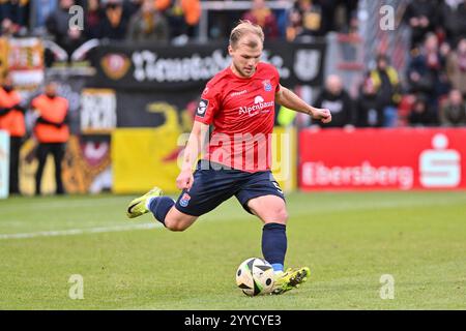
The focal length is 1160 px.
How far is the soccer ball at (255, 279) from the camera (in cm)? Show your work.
Edges: (235, 276), (274, 276)
True size: about 30.5 cm
Size in the image = 274 - 235 = 39 px
Depth = focal length * true size / size in the image = 1160 * 30.5 / 39 = 907.2 cm
